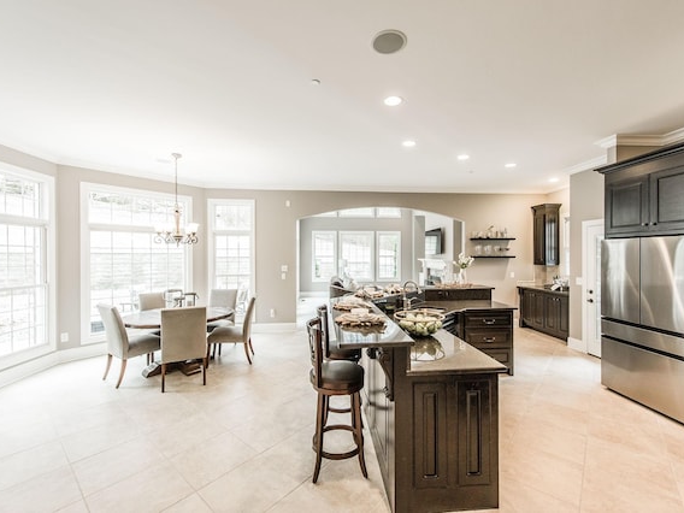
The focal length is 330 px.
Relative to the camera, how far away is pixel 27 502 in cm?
211

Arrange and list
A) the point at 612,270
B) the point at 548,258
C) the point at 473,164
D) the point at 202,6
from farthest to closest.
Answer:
the point at 548,258 → the point at 473,164 → the point at 612,270 → the point at 202,6

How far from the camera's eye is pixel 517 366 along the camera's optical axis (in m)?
4.38

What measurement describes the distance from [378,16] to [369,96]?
96 centimetres

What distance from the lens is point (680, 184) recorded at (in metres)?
2.90

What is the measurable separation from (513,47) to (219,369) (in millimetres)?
4637

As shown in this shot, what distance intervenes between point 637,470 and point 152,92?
15.5 feet

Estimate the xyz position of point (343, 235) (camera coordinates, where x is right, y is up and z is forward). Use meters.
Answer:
(0.07, 0.74, 11.54)

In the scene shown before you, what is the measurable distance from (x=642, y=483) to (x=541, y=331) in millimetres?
4360

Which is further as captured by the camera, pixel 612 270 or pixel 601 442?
pixel 612 270

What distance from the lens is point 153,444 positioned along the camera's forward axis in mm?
2707

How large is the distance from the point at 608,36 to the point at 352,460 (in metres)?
3.32

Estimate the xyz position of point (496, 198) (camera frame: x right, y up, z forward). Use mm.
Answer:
(3243, 1219, 6748)

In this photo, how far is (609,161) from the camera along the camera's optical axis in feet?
12.6

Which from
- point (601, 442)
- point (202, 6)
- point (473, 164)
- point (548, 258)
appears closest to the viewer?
point (202, 6)

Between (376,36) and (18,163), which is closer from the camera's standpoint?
(376,36)

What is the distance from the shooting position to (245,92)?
2742 mm

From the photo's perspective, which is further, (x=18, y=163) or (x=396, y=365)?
(x=18, y=163)

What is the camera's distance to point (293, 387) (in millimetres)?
3838

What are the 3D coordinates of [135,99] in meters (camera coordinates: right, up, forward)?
(-1.80, 1.37, 2.90)

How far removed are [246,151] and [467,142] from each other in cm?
282

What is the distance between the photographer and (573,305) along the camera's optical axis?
5.14 meters

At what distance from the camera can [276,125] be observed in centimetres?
346
